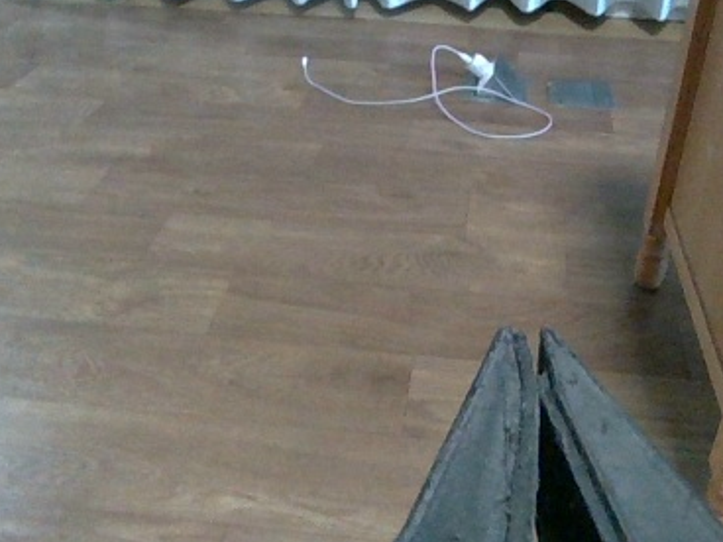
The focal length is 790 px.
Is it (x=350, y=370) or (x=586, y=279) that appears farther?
(x=586, y=279)

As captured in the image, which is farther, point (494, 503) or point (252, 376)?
point (252, 376)

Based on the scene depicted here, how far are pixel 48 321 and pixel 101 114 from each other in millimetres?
536

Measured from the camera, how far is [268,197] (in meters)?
1.157

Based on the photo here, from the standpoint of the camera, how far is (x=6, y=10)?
1.781m

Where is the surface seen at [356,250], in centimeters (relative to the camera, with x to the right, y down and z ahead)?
(-0.5, -2.8, 105.3)

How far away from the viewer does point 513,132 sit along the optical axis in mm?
1310

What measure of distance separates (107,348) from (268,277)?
0.677 feet

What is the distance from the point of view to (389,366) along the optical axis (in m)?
0.883

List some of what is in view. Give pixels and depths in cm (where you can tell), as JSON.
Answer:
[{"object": "thin white cable", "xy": [441, 97]}, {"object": "brown wood-plank floor", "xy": [109, 317], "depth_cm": 96.2}]

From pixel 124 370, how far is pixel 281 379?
173mm

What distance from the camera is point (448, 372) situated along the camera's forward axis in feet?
2.857

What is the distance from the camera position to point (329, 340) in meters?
0.918

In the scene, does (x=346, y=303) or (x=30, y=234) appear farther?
(x=30, y=234)

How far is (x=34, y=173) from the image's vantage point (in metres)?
1.223

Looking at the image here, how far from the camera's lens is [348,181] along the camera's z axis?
46.77 inches

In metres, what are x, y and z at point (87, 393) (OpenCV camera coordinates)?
(-0.286, 0.127, 0.867)

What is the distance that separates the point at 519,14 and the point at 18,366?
133.3 cm
